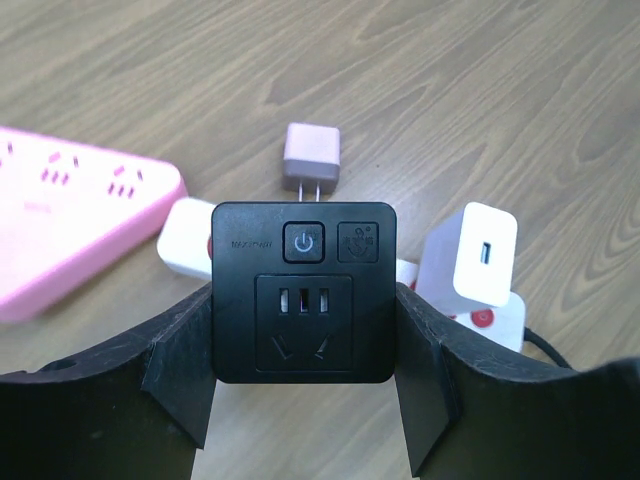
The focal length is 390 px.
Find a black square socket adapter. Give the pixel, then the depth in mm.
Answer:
[303,250], 124 mm

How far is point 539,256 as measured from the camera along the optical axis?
31.1cm

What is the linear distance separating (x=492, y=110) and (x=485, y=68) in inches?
1.77

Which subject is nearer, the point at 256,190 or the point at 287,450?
the point at 287,450

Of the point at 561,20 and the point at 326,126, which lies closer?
the point at 326,126

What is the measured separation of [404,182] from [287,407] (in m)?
0.189

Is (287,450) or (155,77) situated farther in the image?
(155,77)

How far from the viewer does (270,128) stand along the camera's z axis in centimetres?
31.2

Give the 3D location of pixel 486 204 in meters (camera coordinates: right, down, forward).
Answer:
(0.133, -0.034, 0.318)

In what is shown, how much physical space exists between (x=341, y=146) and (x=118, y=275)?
0.191m

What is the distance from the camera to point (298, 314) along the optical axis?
0.405 feet

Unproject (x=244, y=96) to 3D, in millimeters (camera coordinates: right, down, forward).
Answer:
(-64, -121, 317)

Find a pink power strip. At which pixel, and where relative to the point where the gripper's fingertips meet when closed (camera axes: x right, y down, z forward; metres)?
[70,219], offset (-0.147, -0.032, 0.085)

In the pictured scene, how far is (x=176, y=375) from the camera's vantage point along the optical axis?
0.097 m

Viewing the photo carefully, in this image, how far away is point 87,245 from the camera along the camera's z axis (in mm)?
231

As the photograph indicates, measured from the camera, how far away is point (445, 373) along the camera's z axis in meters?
0.079

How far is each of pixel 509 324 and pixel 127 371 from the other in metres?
0.250

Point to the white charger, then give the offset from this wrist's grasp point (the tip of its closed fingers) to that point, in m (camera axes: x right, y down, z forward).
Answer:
[485,256], offset (0.093, -0.010, 0.058)

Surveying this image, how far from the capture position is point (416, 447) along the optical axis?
0.340ft

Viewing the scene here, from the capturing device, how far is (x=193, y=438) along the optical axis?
109 mm
